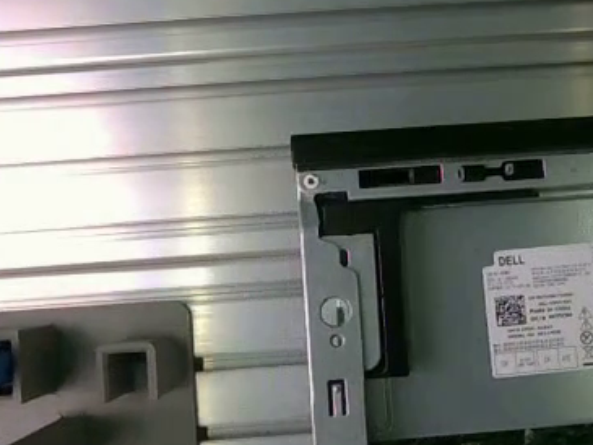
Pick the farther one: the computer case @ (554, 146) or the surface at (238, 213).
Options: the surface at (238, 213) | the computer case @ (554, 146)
the surface at (238, 213)
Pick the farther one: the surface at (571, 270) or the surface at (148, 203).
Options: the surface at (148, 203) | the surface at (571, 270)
the surface at (148, 203)
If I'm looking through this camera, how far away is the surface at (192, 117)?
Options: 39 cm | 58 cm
39 cm
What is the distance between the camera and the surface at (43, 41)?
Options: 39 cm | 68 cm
39 cm
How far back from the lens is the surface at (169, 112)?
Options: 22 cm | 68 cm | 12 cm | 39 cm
39 cm
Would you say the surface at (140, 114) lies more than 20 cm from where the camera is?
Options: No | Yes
Yes
